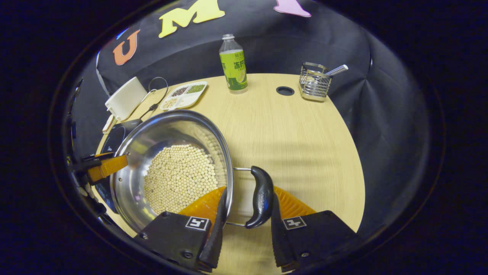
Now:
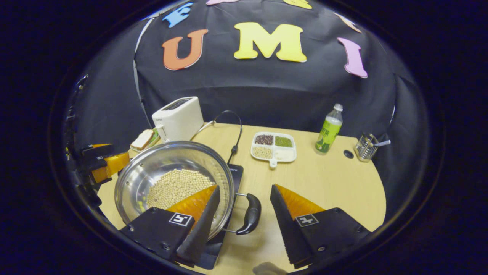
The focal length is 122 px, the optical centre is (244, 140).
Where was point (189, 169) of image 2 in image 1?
[179, 144]
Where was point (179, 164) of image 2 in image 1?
[167, 141]
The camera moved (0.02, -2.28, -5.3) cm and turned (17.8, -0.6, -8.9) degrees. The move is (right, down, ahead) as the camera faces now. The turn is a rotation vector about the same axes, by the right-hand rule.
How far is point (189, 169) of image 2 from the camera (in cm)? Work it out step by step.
Same point in image 1: (179, 144)
Lens distortion: too large to triangulate
Estimated depth ≈ 27.3 cm
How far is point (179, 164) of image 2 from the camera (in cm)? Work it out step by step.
Same point in image 1: (167, 141)
Lens distortion: too large to triangulate
Estimated depth ≈ 27.4 cm
